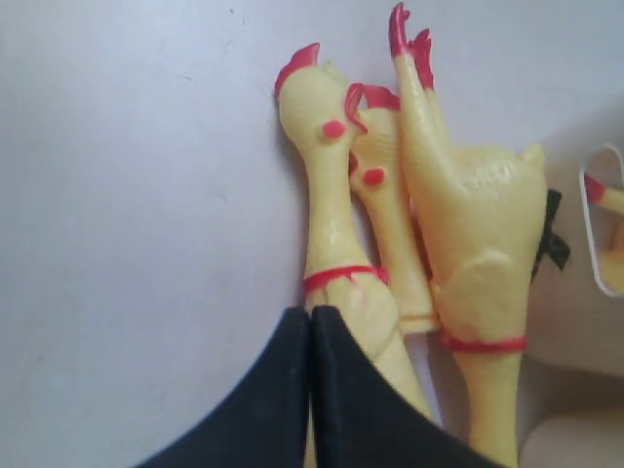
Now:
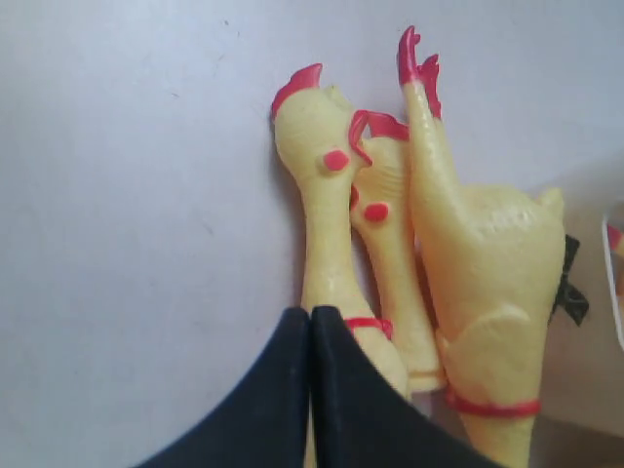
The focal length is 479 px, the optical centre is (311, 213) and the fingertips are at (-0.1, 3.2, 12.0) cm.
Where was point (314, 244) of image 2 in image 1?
[316, 204]
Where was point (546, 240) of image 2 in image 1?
[526, 191]
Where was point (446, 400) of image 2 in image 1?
[440, 341]
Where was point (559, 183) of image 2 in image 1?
[543, 142]
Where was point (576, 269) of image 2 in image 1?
[559, 219]
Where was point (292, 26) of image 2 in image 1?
[292, 11]
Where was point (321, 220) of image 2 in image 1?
[322, 183]
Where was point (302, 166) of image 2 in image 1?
[304, 137]
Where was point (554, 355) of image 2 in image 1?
[541, 300]
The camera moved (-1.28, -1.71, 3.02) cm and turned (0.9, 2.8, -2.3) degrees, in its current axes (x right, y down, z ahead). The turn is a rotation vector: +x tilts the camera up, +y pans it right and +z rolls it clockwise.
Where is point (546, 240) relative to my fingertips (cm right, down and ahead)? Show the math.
Same point in image 1: (526, 191)
Lens distortion: small
Corrected for the turn = (526, 191) rotated by (-0.9, -2.8, 2.3) degrees = (499, 207)
Shift in x = 499 - 546 = -47 px
Pixels from centre = 499 - 311 = 188 px
Depth = (focal length × move right - pixels from centre × move ahead) / shift = (479 × (-1.28) - 188 × 3.02) / (-47) = (-613.12 - 567.76) / (-47) = -1180.88 / (-47) = 25.1 cm
Right of the camera = (x - centre x) × depth / focal length = (546 - 311) × 25.1 / 479 = 12.3 cm
Down from the camera = (y - centre y) × depth / focal length = (240 - 213) × 25.1 / 479 = 1.4 cm
From the fingertips = (right, down, depth) - fingertips = (12.3, 1.4, 25.1) - (-0.1, 3.2, 12.0) = (12.4, -1.8, 13.1) cm
Would closing now pinch that exact spot? no
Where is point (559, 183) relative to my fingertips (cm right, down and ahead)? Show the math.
Same point in image 1: (543, 142)
Lens distortion: small
Corrected for the turn = (543, 142) rotated by (-0.9, -2.8, 2.3) degrees = (517, 160)
Shift in x = 517 - 559 = -42 px
Pixels from centre = 517 - 311 = 206 px
Depth = (focal length × move right - pixels from centre × move ahead) / shift = (479 × (-1.28) - 206 × 3.02) / (-42) = (-613.12 - 622.12) / (-42) = -1235.24 / (-42) = 29.4 cm
Right of the camera ≈ 15.0 cm
Down from the camera ≈ -1.8 cm
From the fingertips = (right, down, depth) - fingertips = (15.0, -1.8, 29.4) - (-0.1, 3.2, 12.0) = (15.1, -5.0, 17.4) cm
Would closing now pinch that exact spot? no
